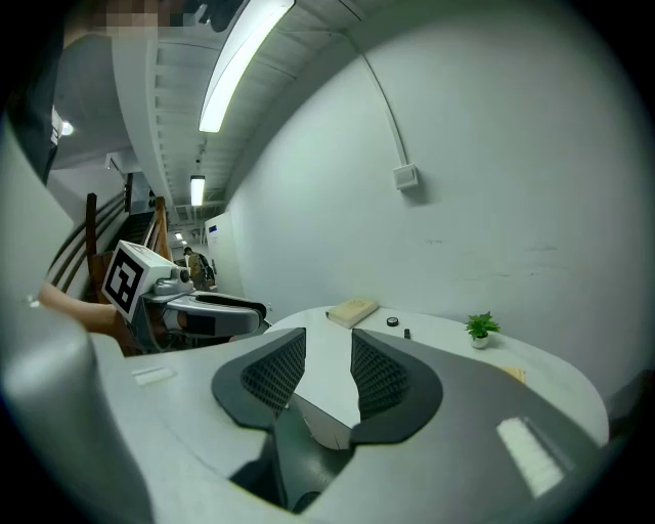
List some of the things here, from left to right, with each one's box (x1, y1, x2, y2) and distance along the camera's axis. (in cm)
- ceiling light: [190, 176, 205, 206], 169.8 cm
- beige book: [325, 298, 379, 330], 65.4 cm

